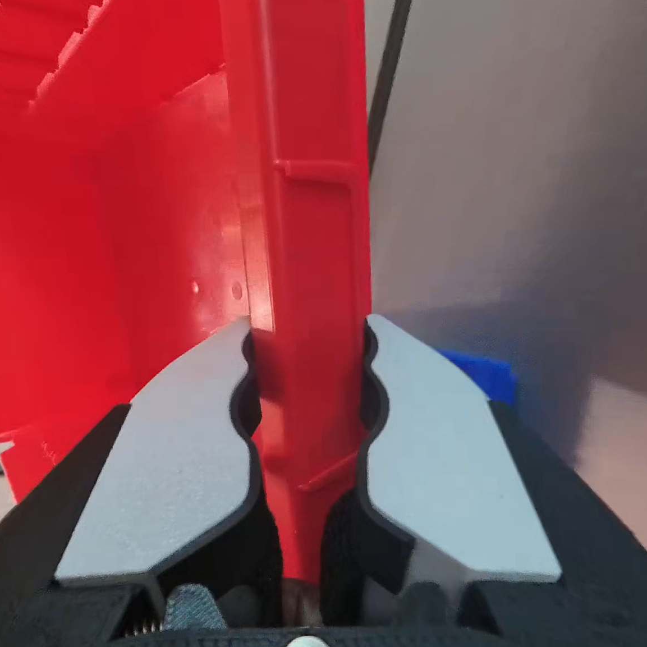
> Which lies at the greater depth: point [206, 437] or point [342, 495]? Return JSON.
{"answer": "point [342, 495]"}
> If you stretched a string from point [338, 489] straight to point [124, 229], how long would it be? [cm] Return JSON.
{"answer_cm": 25.5}
> If you stretched a string from point [105, 584] straight to point [623, 3], how long would it be? [cm] Return JSON.
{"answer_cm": 36.2}
> Please compute the straight-line distance between point [176, 168] and point [342, 495]. [cm] Return JSON.
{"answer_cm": 19.2}
> Can you tell how far point [176, 168] is from the camera? [cm] Return JSON.
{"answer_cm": 24.0}
> Which one is less deep in the scene, point [338, 489] or point [124, 229]? Return JSON.
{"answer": "point [338, 489]"}
